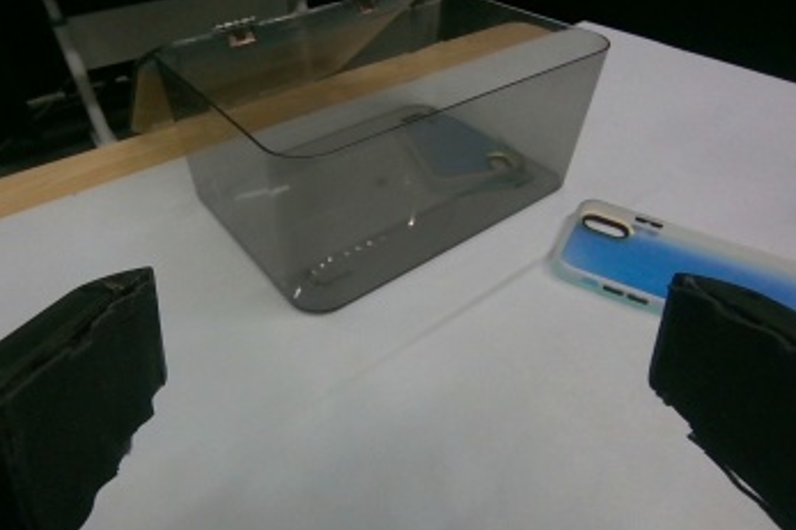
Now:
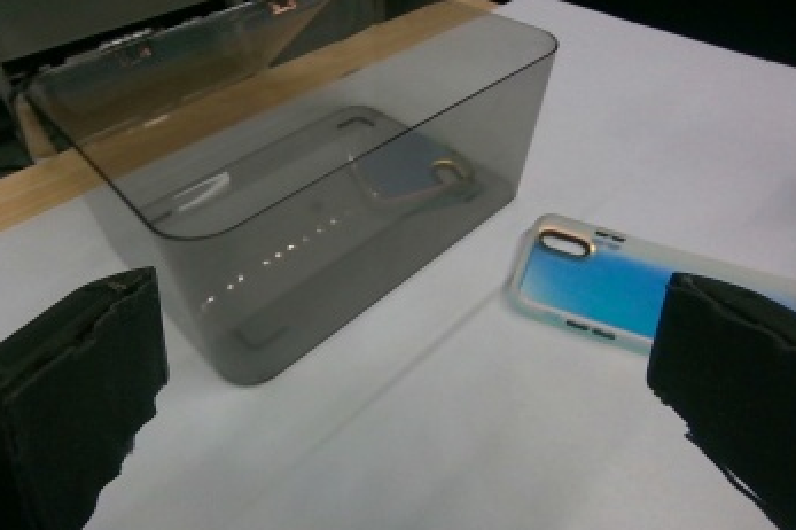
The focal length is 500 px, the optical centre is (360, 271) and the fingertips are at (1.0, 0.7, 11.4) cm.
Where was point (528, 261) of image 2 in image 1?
[571, 237]
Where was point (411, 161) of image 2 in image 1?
[467, 149]
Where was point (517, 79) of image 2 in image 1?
[568, 72]
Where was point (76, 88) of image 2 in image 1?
[195, 60]
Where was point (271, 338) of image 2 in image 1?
[337, 278]
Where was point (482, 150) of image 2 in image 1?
[533, 145]
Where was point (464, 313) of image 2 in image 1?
[509, 274]
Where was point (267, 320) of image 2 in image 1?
[333, 264]
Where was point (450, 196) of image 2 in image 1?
[502, 181]
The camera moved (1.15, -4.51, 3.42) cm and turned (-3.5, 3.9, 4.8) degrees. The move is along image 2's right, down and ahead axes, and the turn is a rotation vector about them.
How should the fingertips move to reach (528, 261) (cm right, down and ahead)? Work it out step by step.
In image 1: (571, 237)
Lens distortion: small
With the camera's turn undone = (571, 237) rotated by (3.5, -3.9, -4.8) degrees = (529, 192)
Disparity in y = 192 − 261 = -69 px
Pixels from centre = 192 − 271 = -79 px
Depth = (focal length × move down − pixels from centre × move ahead) / disparity = (500 × (-4.51) − (-79) × 3.42) / (-69) = (-2255 − (-270.18)) / (-69) = -1984.82 / (-69) = 28.8 cm
Right of the camera = (x − centre x) × depth / focal length = (528 − 360) × 28.8 / 500 = 9.7 cm
Down from the camera = (y − centre y) × depth / focal length = (261 − 271) × 28.8 / 500 = -0.6 cm
From the fingertips = (right, down, depth) − fingertips = (9.7, -0.6, 28.8) − (1.0, 0.7, 11.4) = (8.7, -1.3, 17.4) cm
Is that point where the fingertips would close? no
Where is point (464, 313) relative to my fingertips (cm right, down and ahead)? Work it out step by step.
In image 1: (509, 274)
Lens distortion: small
With the camera's turn undone = (509, 274) rotated by (3.5, -3.9, -4.8) degrees = (471, 233)
Disparity in y = 233 − 313 = -80 px
Pixels from centre = 233 − 271 = -38 px
Depth = (focal length × move down − pixels from centre × move ahead) / disparity = (500 × (-4.51) − (-38) × 3.42) / (-80) = (-2255 − (-129.96)) / (-80) = -2125.04 / (-80) = 26.6 cm
Right of the camera = (x − centre x) × depth / focal length = (464 − 360) × 26.6 / 500 = 5.5 cm
Down from the camera = (y − centre y) × depth / focal length = (313 − 271) × 26.6 / 500 = 2.2 cm
From the fingertips = (right, down, depth) − fingertips = (5.5, 2.2, 26.6) − (1.0, 0.7, 11.4) = (4.5, 1.5, 15.2) cm
Is that point where the fingertips would close? no
